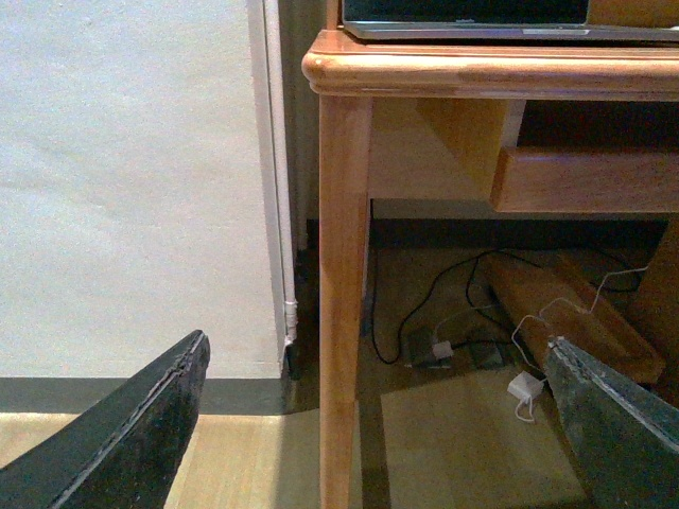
<question>what is distance of pixel (x=626, y=196) to the camera</question>
<answer>12.3 inches</answer>
<question>I wonder if pixel (x=585, y=23) is further away from the camera than pixel (x=645, y=462). Answer yes or no.</question>
<answer>yes</answer>
<question>What depth does the camera see pixel (x=278, y=108) at?</question>
<answer>25.5 inches</answer>
<question>Has pixel (x=480, y=275) got more than 80 inches of space between it and the camera? Answer yes or no.</question>
<answer>no</answer>
